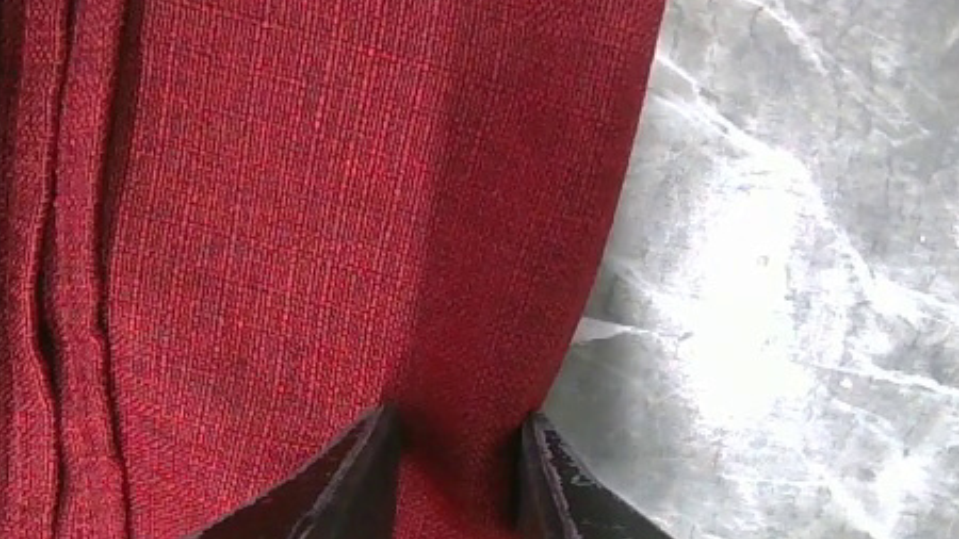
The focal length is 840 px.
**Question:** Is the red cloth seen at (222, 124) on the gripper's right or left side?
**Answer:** Easy: left.

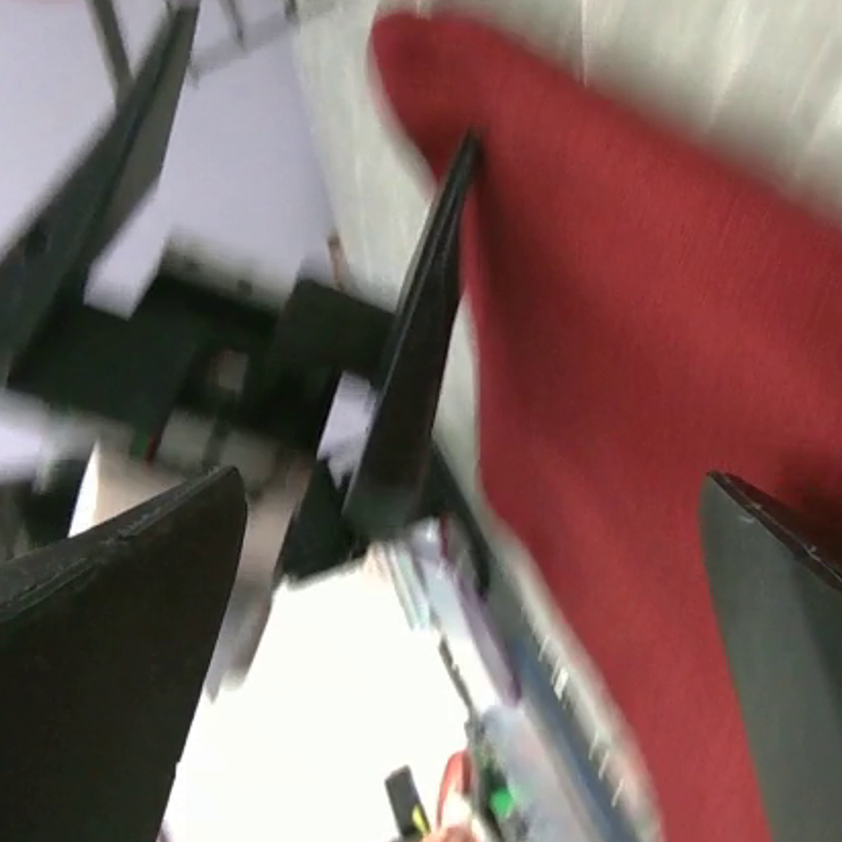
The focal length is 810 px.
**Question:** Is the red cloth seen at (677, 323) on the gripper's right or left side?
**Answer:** Easy: right.

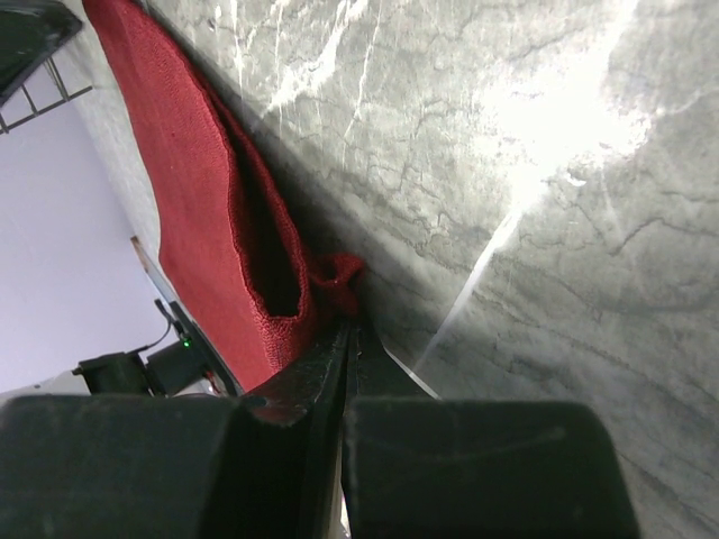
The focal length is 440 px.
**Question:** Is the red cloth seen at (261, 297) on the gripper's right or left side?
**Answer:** Easy: left.

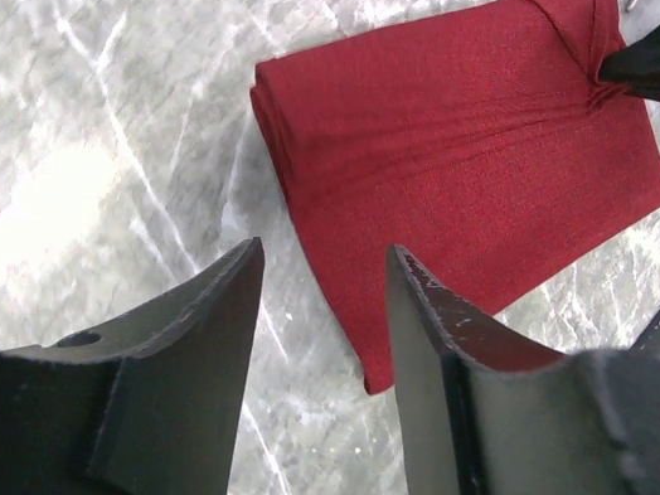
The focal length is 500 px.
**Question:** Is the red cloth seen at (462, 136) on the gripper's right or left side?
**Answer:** Easy: right.

